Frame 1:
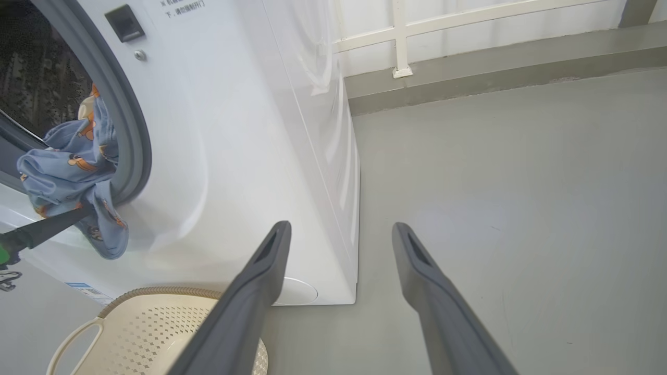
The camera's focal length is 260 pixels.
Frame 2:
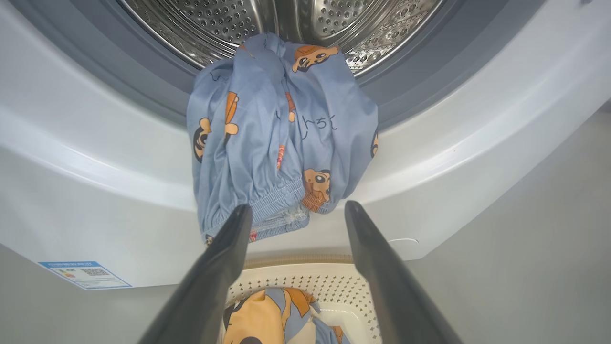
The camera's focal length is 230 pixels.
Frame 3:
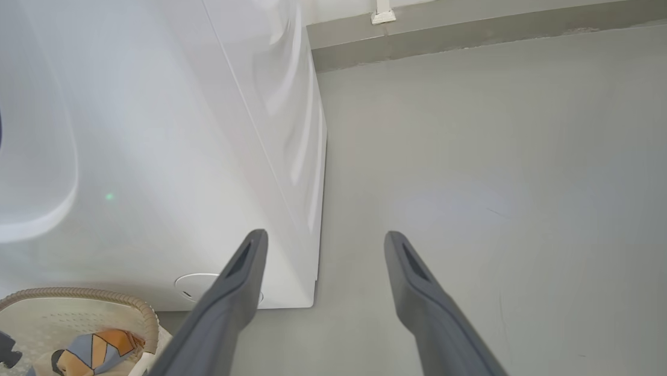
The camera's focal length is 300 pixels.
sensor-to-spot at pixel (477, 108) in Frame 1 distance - 756 millimeters
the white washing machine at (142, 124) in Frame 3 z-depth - 167 millimeters
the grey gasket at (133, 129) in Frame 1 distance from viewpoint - 232 millimeters
